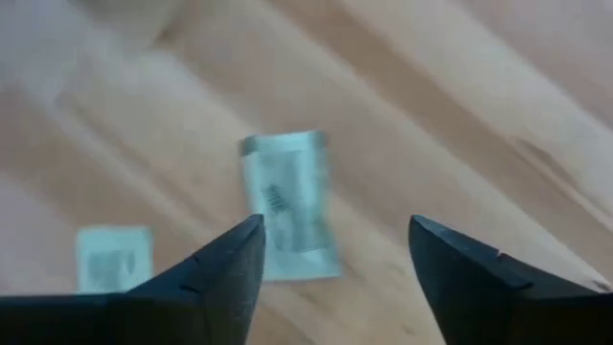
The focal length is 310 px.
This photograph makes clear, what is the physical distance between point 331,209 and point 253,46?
7.5cm

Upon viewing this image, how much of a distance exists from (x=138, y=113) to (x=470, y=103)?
13.9cm

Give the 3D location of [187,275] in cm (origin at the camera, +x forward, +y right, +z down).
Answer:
(6.6, -2.6, 2.2)

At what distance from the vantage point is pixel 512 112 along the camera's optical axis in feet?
0.400

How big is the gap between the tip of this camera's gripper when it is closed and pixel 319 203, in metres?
0.025

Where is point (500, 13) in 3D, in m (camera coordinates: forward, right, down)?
(0.118, 0.072, -0.061)

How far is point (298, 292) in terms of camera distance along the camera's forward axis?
0.138 meters

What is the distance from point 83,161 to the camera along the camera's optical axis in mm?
140

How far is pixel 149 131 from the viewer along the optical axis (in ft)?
0.445

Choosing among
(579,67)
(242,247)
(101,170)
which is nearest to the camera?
(242,247)

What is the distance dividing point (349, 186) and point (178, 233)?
0.259ft

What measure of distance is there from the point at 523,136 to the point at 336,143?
74 mm

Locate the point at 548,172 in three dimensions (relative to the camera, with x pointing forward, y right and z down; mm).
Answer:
(123, 95, 0)

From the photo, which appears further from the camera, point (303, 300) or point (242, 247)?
point (303, 300)

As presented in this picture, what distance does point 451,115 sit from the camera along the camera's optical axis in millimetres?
124

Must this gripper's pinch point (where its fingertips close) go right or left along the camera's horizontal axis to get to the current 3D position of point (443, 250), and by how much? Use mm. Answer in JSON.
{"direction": "right", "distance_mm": 25}

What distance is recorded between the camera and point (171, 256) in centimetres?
14.1

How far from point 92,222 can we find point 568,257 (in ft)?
0.682

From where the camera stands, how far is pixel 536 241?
127 millimetres

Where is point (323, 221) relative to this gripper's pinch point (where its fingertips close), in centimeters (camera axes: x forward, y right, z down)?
(2.4, -0.6, 0.2)

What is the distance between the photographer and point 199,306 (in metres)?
0.058

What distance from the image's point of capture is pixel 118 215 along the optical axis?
0.141 meters

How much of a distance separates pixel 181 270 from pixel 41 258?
5.10 inches

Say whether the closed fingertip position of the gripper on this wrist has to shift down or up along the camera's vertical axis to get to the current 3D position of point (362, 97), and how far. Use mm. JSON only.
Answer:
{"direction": "up", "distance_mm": 49}

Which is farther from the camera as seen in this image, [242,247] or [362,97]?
[362,97]

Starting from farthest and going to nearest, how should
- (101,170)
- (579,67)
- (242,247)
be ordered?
1. (101,170)
2. (579,67)
3. (242,247)
